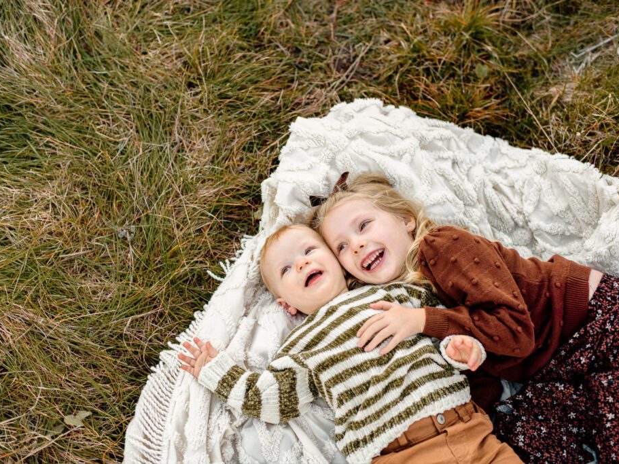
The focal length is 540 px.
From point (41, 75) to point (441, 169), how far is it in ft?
7.81

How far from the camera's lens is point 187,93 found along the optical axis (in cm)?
325

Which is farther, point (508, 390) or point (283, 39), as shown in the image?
point (283, 39)

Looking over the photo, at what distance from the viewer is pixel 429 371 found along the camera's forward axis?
2398 millimetres

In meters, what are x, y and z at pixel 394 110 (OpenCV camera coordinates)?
(0.48, -0.69, 3.10)

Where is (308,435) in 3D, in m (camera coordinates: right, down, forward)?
(0.00, 0.97, 2.58)

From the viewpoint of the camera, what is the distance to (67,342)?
2853 millimetres

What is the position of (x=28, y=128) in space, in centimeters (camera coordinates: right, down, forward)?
(-164, -60, 315)

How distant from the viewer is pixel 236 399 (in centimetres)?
250

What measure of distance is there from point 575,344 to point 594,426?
354mm

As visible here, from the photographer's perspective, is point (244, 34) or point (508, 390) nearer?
point (508, 390)

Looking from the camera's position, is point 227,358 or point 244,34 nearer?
point 227,358

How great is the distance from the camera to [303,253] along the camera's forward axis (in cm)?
263

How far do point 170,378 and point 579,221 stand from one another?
2242mm

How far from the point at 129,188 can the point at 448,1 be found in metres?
2.30

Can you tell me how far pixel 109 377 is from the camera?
2.85 meters

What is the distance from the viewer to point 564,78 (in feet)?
10.6

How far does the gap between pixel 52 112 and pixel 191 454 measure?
2096 mm

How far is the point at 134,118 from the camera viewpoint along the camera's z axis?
10.5 feet

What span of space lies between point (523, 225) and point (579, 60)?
1.14 meters

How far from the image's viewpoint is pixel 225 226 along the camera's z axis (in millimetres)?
3153
